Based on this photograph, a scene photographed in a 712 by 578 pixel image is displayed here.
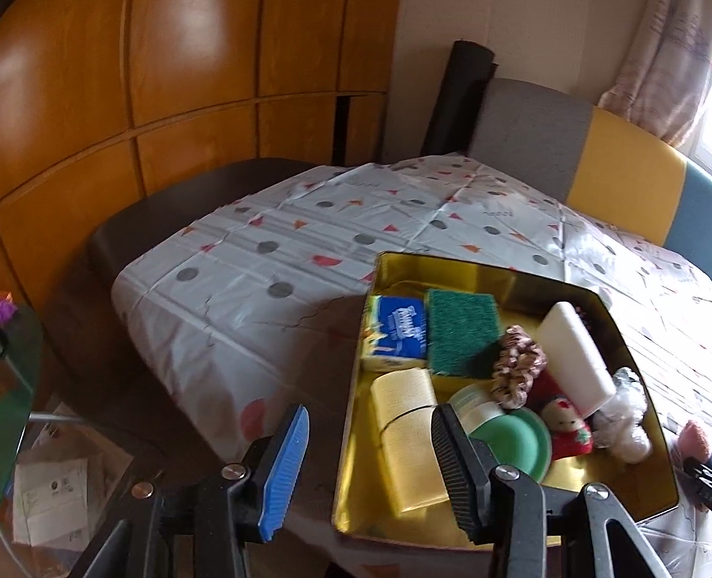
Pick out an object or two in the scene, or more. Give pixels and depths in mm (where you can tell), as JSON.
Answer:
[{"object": "dark chair", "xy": [168, 207], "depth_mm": 561}, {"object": "patterned scrunchie", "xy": [519, 368], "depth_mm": 207}, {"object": "blue tissue pack", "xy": [395, 333], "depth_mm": 273}, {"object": "white sponge block", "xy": [575, 360], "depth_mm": 214}, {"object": "gold tin tray", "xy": [480, 270], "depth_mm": 335}, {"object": "glass side table", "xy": [8, 405]}]

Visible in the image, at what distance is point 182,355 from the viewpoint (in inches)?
10.95

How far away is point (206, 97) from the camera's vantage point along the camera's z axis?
658 millimetres

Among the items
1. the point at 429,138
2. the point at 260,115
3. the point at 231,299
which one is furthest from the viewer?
the point at 429,138

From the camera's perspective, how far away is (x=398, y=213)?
21.05 inches

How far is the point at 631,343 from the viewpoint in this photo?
321 mm

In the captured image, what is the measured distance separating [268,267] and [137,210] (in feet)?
1.416

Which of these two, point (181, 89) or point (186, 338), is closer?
point (186, 338)

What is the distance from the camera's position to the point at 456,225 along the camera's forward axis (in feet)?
1.695

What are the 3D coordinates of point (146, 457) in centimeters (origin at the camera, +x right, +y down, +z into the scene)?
(-42.0, 31.4, 46.0)

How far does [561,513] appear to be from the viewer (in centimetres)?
5.3

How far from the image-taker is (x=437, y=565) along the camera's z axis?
0.148m

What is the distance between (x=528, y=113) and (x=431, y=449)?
1.099m

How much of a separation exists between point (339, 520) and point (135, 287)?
384 mm

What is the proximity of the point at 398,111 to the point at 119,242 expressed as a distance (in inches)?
52.32

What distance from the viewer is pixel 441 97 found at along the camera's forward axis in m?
1.058

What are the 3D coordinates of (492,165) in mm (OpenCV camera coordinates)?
(456, -435, 966)

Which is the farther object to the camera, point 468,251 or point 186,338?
point 468,251
